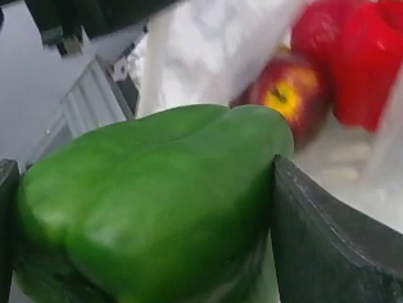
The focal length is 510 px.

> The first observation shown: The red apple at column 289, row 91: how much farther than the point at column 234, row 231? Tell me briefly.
I'd say 0.263 meters.
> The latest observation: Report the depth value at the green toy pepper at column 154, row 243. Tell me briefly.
Depth: 0.104 meters.
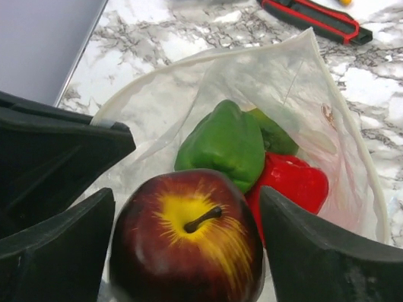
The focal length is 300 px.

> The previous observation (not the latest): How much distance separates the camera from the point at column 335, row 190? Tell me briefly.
The point at column 335, row 190 sits about 0.409 meters away.
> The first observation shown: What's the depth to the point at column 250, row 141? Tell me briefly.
I'd estimate 0.137 meters.
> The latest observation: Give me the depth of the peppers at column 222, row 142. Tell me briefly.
It's about 0.238 meters away.
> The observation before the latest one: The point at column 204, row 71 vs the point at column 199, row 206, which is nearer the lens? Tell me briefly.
the point at column 199, row 206
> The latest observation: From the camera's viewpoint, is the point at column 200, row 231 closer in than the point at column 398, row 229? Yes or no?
Yes
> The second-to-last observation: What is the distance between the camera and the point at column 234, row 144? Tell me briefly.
The camera is 0.133 meters from the point at column 234, row 144.
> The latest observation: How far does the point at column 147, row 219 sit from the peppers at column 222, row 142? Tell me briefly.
Just about 0.124 meters.
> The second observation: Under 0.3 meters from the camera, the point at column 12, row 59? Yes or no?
No
